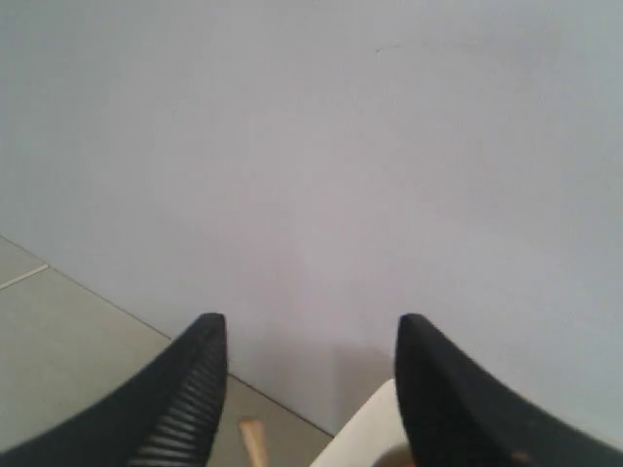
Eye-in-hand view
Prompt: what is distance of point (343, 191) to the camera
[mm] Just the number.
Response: 344

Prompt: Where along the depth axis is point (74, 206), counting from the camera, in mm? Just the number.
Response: 576

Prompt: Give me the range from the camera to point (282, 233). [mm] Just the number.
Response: 395

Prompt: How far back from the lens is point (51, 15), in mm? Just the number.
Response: 456

